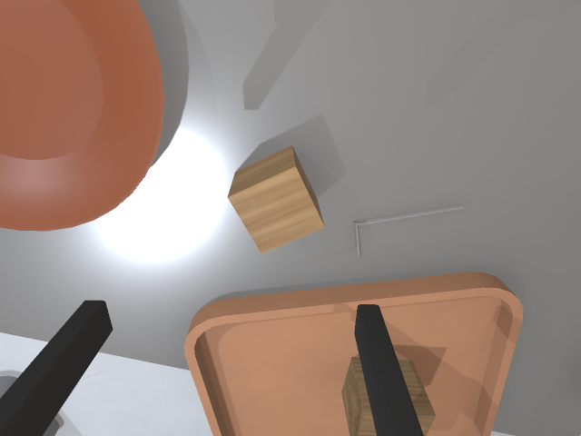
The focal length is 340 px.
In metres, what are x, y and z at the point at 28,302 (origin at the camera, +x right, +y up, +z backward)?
(-0.183, -0.059, -0.239)

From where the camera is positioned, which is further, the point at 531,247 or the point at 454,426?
the point at 454,426

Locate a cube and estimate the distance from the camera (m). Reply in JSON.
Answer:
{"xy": [275, 201], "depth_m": 0.171}

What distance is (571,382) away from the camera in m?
0.30

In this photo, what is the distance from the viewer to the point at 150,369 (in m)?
0.28

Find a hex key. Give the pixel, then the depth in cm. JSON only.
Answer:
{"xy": [396, 217], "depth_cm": 21.8}

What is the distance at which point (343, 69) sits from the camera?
0.587 feet

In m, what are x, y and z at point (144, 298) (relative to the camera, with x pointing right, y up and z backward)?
(-0.103, -0.057, -0.242)

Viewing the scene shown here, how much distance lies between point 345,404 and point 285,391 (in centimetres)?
5.1

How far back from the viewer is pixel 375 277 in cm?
24.2

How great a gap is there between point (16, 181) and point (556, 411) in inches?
18.61

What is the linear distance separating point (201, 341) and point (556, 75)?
282 millimetres

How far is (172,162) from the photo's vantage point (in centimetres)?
19.8

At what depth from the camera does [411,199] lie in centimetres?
21.5

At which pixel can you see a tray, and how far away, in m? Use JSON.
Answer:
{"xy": [319, 351], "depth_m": 0.269}

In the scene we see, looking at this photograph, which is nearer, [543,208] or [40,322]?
[543,208]

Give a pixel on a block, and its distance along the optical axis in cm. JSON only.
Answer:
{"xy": [360, 401], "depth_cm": 24.3}

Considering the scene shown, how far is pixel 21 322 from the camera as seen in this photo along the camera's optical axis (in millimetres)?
247

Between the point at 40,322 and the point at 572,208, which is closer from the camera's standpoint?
the point at 572,208

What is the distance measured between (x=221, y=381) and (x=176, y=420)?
73 mm

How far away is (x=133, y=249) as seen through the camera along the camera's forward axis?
0.22m
